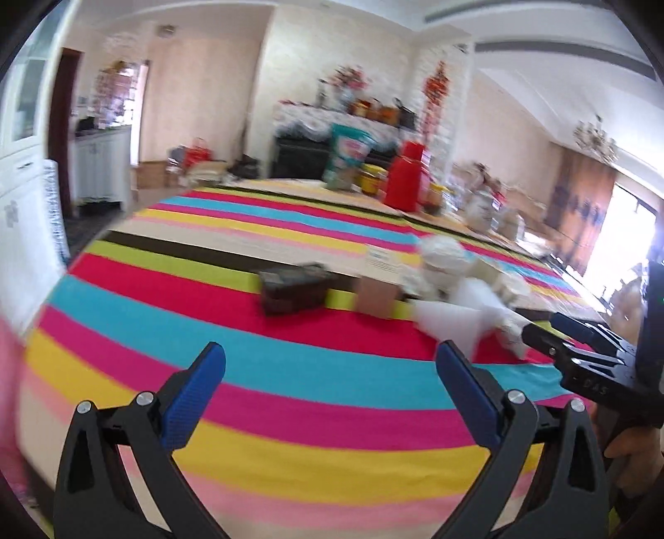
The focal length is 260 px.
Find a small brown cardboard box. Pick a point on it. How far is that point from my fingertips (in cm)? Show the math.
Where the fingertips would meet: at (330, 339), depth ≈ 13.1 cm
Small brown cardboard box: at (377, 289), depth ≈ 27.4 cm
Forward = object depth − fingertip depth = 27.4 − 13.1 = 14.3 cm
Right of the fingertips ≈ 5.0 cm
Down from the fingertips ≈ -1.7 cm
Straight-line distance = √(forward² + right² + down²) = √(14.3² + 5.0² + (-1.7)²) = 15.2 cm
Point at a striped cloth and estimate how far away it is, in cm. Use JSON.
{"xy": [330, 429], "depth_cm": 16.8}
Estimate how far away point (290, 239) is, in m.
0.44
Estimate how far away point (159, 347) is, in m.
0.19
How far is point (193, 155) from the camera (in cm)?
301.0
